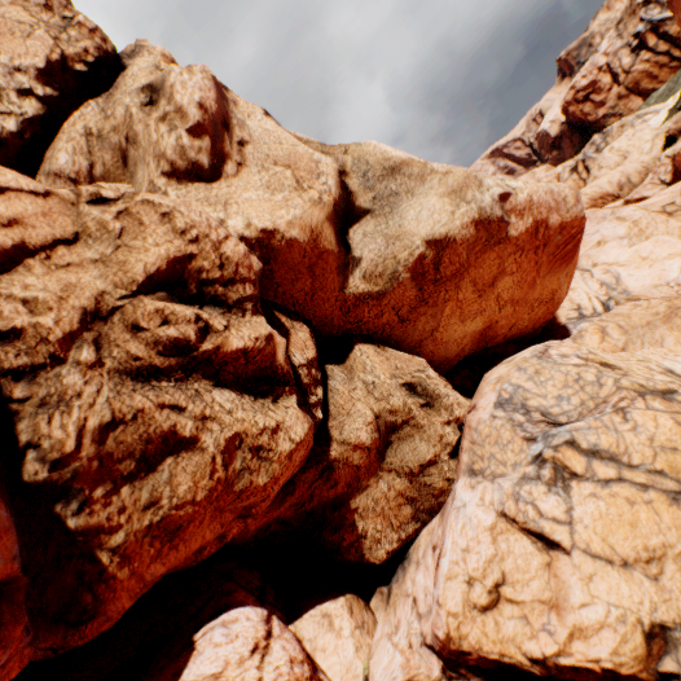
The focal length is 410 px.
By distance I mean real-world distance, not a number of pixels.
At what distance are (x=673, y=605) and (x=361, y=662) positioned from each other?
6.95 metres

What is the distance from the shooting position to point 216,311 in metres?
7.80

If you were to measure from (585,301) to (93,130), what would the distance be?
50.5ft

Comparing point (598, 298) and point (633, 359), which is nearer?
point (633, 359)

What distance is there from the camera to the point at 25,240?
677cm

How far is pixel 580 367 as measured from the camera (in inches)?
372

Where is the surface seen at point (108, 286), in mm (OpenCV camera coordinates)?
(-3842, -882, 7098)

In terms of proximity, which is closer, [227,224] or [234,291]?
[234,291]

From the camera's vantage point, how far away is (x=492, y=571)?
23.9 ft

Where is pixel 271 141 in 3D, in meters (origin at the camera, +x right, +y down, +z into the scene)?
(-1.62, -4.71, 10.12)

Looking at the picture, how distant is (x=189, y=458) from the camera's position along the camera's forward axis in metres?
7.39

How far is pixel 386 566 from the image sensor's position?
11755mm

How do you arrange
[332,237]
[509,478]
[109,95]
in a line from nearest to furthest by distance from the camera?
[509,478] < [332,237] < [109,95]

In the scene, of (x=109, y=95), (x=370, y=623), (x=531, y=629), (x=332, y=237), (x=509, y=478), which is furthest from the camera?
(x=109, y=95)

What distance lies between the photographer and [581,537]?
6.94 m

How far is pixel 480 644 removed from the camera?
6891 mm

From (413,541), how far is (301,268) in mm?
7981

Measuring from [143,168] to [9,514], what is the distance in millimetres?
7194

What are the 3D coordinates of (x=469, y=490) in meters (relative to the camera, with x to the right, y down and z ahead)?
(2.83, 3.26, 8.80)

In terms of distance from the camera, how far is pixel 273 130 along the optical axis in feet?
33.8

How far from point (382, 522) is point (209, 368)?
6326mm

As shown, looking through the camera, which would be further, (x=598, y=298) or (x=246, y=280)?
(x=598, y=298)

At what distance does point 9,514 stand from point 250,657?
212 inches
